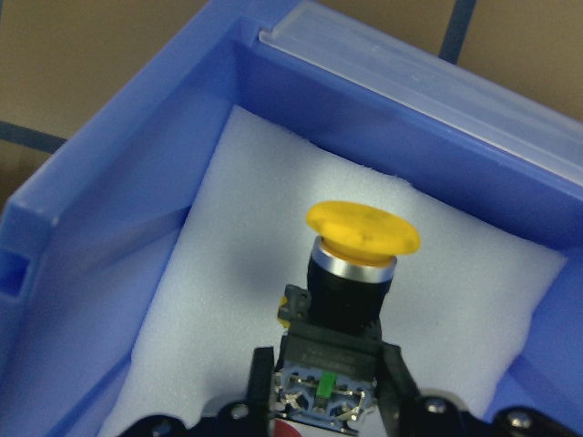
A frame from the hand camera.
Operator: Tell me whether the blue bin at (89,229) is left or right of the end effector.
Robot: left
Operator: The yellow-capped button at (361,234) sits on which side of the fingers, left or right?
Robot: right
